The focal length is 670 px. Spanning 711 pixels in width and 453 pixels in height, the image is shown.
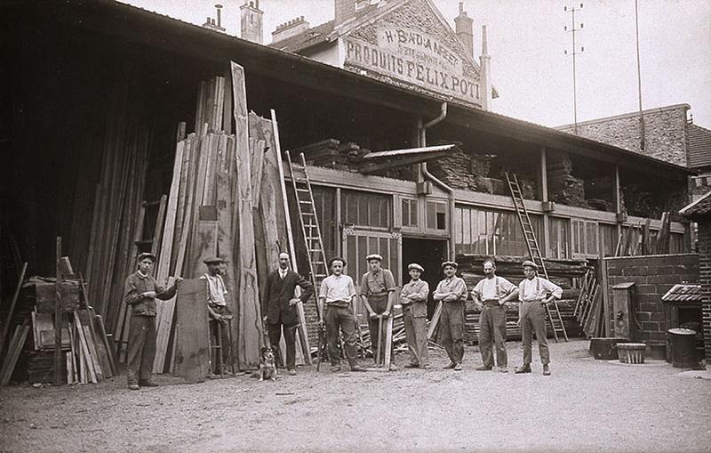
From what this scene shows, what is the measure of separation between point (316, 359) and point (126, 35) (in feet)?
20.2

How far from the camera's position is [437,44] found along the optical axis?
96.2ft

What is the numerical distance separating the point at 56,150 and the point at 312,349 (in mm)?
6938

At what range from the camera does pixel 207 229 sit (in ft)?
34.3

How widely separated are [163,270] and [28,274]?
3.95m

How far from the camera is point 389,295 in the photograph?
36.3 ft

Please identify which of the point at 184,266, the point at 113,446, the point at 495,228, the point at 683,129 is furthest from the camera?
the point at 683,129

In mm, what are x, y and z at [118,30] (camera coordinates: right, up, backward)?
(-3667, 3027, -10320)

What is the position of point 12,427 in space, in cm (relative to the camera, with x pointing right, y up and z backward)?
(-332, -195, -646)

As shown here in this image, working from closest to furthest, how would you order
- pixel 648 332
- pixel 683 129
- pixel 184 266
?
pixel 184 266
pixel 648 332
pixel 683 129

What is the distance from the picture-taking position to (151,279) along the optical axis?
9.02 metres

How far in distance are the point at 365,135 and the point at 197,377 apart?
875cm

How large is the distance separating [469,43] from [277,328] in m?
25.5

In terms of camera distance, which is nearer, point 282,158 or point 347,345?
point 347,345

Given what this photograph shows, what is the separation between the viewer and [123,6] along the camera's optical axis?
9.83 m

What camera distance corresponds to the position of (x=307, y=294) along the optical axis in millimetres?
10242

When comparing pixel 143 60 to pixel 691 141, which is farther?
pixel 691 141

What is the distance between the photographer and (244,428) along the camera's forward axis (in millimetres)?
6094

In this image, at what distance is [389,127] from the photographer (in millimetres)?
16875

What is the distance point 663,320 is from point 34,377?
37.0 ft

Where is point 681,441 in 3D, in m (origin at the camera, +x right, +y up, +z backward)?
(2.74, -1.81, -5.60)

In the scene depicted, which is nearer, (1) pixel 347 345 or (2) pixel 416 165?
(1) pixel 347 345

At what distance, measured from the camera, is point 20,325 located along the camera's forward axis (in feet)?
31.7
